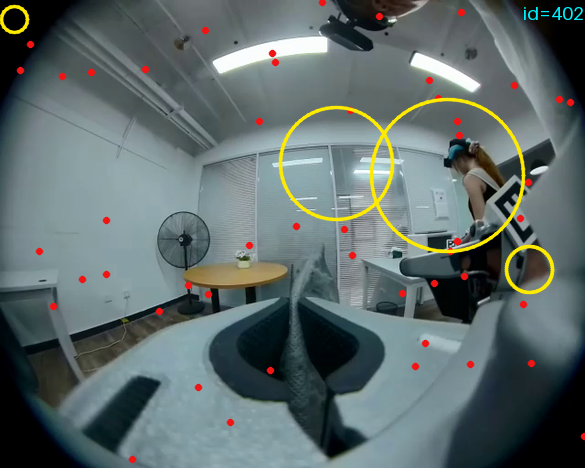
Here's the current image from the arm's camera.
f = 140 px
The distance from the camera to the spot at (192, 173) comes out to 2.1 m.
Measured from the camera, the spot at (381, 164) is 1.7 m away.
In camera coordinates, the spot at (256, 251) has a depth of 1.9 m.
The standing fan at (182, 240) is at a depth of 1.6 m.
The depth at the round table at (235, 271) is 1.2 m.
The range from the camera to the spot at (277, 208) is 1.9 m.
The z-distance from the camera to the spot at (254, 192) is 1.9 m.
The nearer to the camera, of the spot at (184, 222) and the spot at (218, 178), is the spot at (184, 222).
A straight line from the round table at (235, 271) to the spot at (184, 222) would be 1.2 m long.
